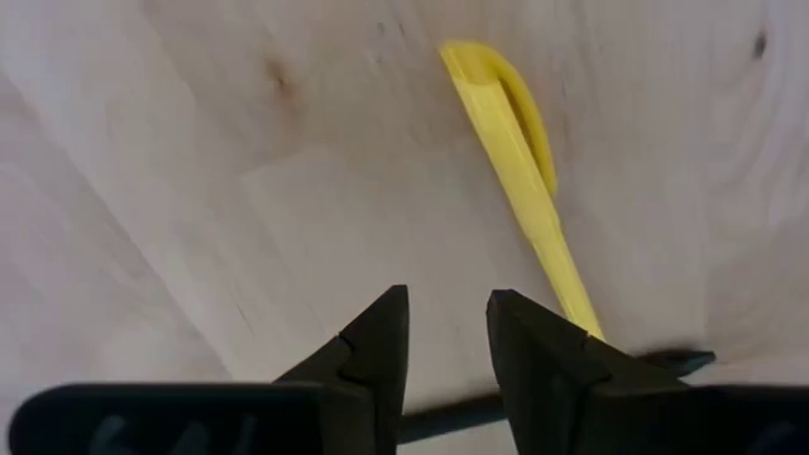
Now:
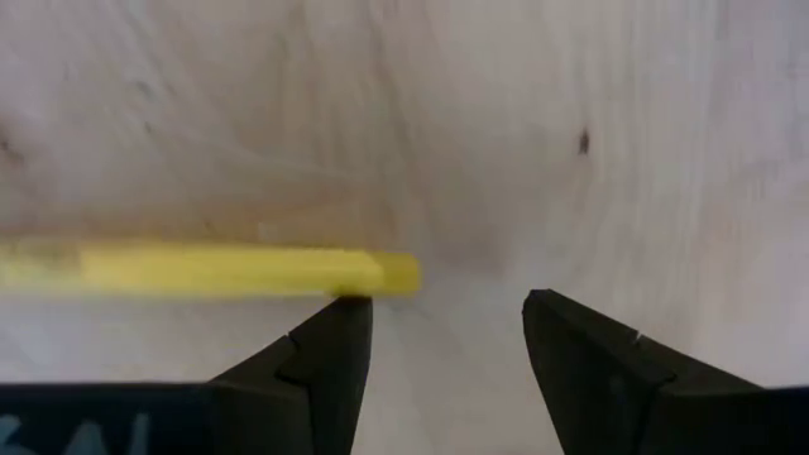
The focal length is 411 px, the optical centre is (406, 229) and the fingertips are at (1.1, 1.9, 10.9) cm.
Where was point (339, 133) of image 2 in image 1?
[529, 55]
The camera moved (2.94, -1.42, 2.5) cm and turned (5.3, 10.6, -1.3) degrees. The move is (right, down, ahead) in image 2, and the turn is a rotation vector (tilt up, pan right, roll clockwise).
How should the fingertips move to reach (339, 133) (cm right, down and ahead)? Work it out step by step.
Match in image 1: (529, 55)
Lens distortion: small
Corrected for the turn = (529, 55) rotated by (-5.3, -10.6, 1.3) degrees = (450, 106)
Shift in x = 450 − 339 = 111 px
Pixels from centre = 450 − 406 = 44 px
Depth = (focal length × move right − pixels from centre × move ahead) / shift = (411 × 2.94 − 44 × 2.5) / 111 = (1208.34 − 110) / 111 = 1098.34 / 111 = 9.9 cm
Right of the camera = (x − centre x) × depth / focal length = (339 − 406) × 9.9 / 411 = -1.6 cm
Down from the camera = (y − centre y) × depth / focal length = (133 − 229) × 9.9 / 411 = -2.3 cm
From the fingertips = (right, down, depth) − fingertips = (-1.6, -2.3, 9.9) − (1.1, 1.9, 10.9) = (-2.7, -4.2, -1.0) cm
Would the fingertips close on that exact spot? no
